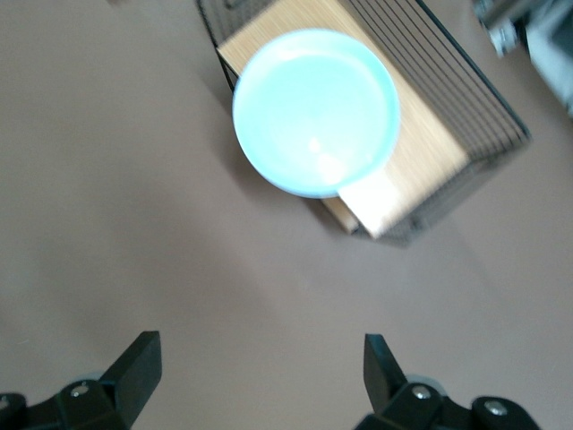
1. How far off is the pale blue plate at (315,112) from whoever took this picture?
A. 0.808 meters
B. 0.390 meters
B
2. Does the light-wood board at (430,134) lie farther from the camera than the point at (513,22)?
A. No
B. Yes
A
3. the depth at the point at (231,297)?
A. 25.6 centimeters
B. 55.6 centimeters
B
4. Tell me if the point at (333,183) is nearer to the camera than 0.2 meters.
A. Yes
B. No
B
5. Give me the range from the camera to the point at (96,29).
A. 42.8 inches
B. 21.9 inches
B
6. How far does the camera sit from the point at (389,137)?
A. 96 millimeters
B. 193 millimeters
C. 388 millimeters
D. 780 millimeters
C
